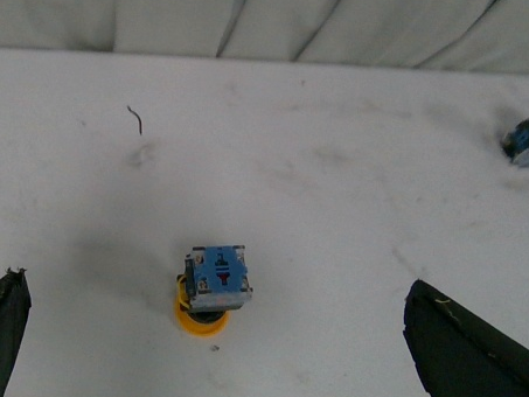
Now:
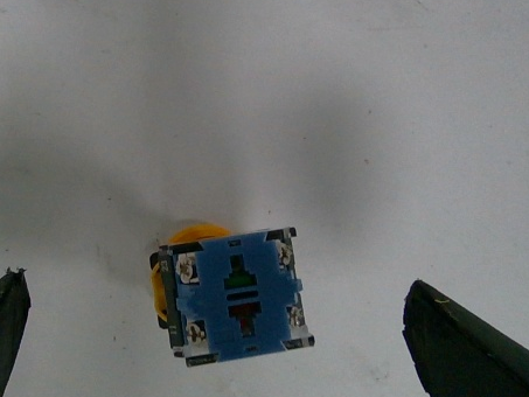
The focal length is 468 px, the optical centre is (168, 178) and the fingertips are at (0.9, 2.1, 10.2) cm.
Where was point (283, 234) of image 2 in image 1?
[240, 250]
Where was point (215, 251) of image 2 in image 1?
[211, 250]
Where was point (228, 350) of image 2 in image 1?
[216, 289]
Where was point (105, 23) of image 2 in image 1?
[153, 181]
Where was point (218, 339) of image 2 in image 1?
[212, 284]
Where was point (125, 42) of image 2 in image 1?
[163, 190]
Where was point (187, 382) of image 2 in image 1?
[189, 371]
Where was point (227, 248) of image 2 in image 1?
[216, 249]
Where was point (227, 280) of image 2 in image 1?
[216, 262]
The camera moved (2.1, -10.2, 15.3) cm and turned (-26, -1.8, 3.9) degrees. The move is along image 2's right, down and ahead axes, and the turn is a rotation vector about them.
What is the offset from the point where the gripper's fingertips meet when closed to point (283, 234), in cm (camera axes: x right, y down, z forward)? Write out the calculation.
Same point in image 1: (240, 250)
Lens distortion: small
Without the rotation = (240, 250) rotated by (26, 1.8, -3.9) degrees = (256, 27)
Disparity in y = 27 - 234 = -207 px
Pixels from centre = 27 - 178 = -151 px
Depth = (focal length · move down - pixels from centre · move ahead) / disparity = (468 · (-10.2) - (-151) · 15.3) / (-207) = (-4773.6 - (-2310.3)) / (-207) = -2463.3 / (-207) = 11.9 cm
Right of the camera = (x - centre x) · depth / focal length = (283 - 168) · 11.9 / 468 = 2.9 cm
Down from the camera = (y - centre y) · depth / focal length = (234 - 178) · 11.9 / 468 = 1.4 cm
From the fingertips = (right, down, depth) - fingertips = (2.9, 1.4, 11.9) - (0.9, 2.1, 10.2) = (2.0, -0.7, 1.7) cm
Would the fingertips close on that exact spot? no
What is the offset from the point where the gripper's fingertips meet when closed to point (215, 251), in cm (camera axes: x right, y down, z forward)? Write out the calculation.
Same point in image 1: (211, 250)
Lens distortion: small
Without the rotation = (211, 250) rotated by (26, 1.8, -3.9) degrees = (225, 29)
Disparity in y = 29 - 251 = -222 px
Pixels from centre = 29 - 178 = -149 px
Depth = (focal length · move down - pixels from centre · move ahead) / disparity = (468 · (-10.2) - (-149) · 15.3) / (-222) = (-4773.6 - (-2279.7)) / (-222) = -2493.9 / (-222) = 11.2 cm
Right of the camera = (x - centre x) · depth / focal length = (215 - 168) · 11.2 / 468 = 1.1 cm
Down from the camera = (y - centre y) · depth / focal length = (251 - 178) · 11.2 / 468 = 1.7 cm
From the fingertips = (right, down, depth) - fingertips = (1.1, 1.7, 11.2) - (0.9, 2.1, 10.2) = (0.2, -0.4, 1.0) cm
Would the fingertips close on that exact spot? maybe
